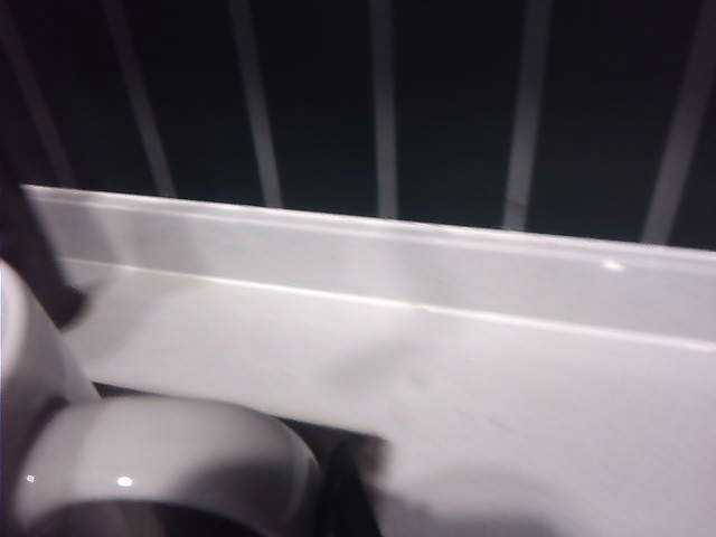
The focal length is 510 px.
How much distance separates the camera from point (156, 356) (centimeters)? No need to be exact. 31 cm
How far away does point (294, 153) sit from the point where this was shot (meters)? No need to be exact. 0.31 m
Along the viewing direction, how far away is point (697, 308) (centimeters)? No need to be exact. 29 cm
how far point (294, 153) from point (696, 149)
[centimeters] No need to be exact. 22 cm
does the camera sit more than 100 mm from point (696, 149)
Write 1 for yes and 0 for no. 1
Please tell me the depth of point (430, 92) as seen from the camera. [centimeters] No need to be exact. 27 cm
